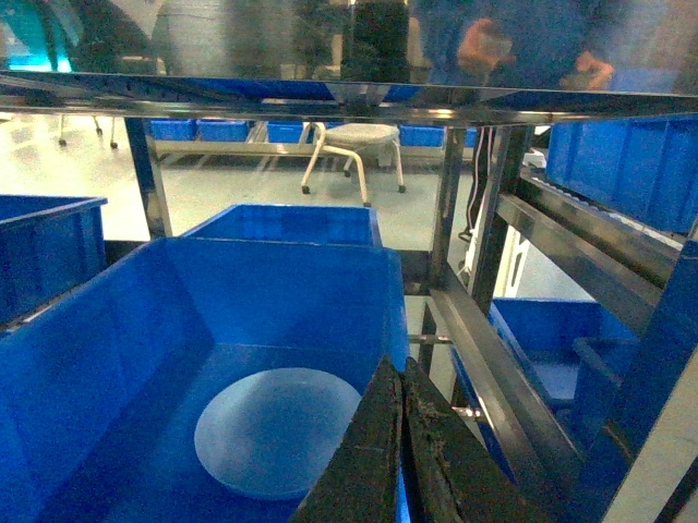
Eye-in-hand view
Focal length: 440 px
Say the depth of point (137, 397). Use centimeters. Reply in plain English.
The distance between the lens and point (137, 397) is 53.1 cm.
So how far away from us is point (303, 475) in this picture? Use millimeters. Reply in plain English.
Along the camera's viewing axis, point (303, 475) is 427 mm out.
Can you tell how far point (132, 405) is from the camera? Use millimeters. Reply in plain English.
From the lens, point (132, 405) is about 516 mm away.
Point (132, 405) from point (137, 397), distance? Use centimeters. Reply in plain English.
A string stretched from point (132, 405) to point (137, 397) would measure 1.6 cm.
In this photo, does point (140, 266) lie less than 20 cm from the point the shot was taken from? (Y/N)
N
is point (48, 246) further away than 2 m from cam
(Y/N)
N
